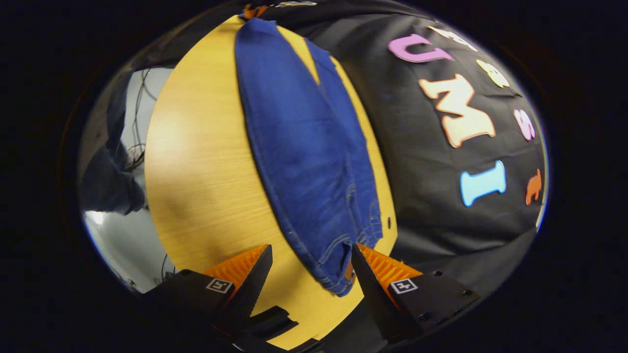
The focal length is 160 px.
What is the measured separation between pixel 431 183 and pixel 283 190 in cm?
67.4

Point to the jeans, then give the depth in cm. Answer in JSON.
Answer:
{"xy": [308, 147], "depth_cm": 24.9}

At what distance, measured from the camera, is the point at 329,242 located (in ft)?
0.714

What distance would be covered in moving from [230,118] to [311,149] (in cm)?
14.0

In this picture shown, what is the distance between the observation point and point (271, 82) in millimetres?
206

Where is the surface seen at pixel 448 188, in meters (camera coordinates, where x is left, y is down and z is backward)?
(-0.597, 0.042, -0.511)

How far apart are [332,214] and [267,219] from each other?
120 millimetres

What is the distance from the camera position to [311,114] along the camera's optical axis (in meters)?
0.276

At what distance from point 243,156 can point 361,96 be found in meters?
0.788

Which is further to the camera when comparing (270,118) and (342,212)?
(342,212)

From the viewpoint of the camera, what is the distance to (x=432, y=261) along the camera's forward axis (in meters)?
0.584

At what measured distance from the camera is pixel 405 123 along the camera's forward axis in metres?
0.579

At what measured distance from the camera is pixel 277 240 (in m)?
0.168

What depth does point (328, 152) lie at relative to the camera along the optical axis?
0.967 feet

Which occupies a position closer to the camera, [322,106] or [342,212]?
[342,212]

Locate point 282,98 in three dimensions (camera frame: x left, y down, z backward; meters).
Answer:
(0.052, -0.151, -0.221)

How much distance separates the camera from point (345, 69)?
70.3 centimetres

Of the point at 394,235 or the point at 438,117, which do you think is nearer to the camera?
the point at 438,117
